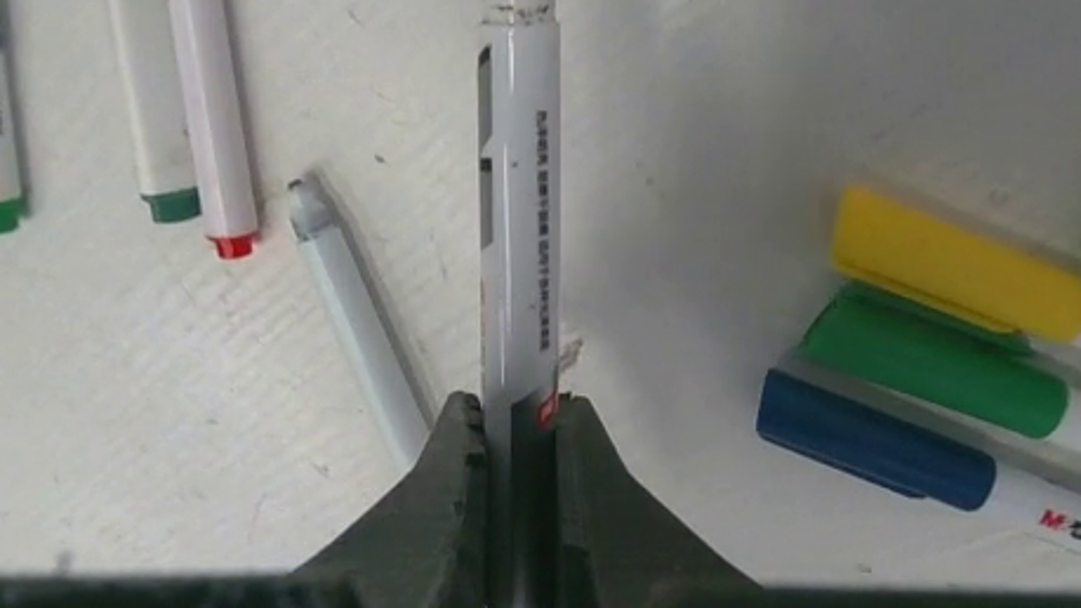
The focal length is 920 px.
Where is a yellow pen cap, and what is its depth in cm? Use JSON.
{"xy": [900, 250], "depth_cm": 14.4}
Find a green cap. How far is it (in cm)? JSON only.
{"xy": [917, 357], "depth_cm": 14.9}
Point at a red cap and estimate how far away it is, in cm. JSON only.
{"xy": [231, 246], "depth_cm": 17.6}
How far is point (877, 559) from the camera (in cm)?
17.5
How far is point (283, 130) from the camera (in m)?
0.173
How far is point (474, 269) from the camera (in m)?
0.174
